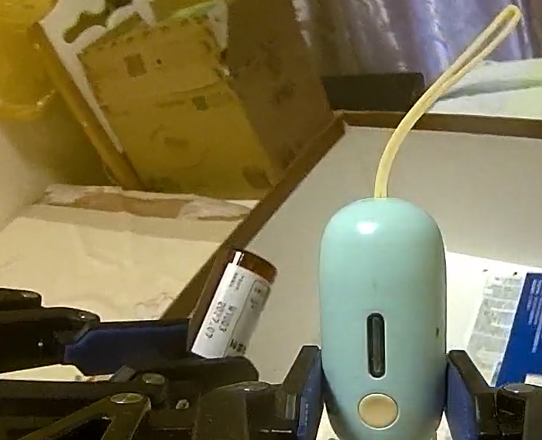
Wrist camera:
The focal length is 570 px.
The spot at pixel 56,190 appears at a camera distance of 150.4 centimetres.
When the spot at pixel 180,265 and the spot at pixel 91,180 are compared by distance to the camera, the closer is the spot at pixel 180,265.
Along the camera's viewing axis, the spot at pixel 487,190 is 33.0 centimetres out.
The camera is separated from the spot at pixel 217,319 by 20.6 centimetres.
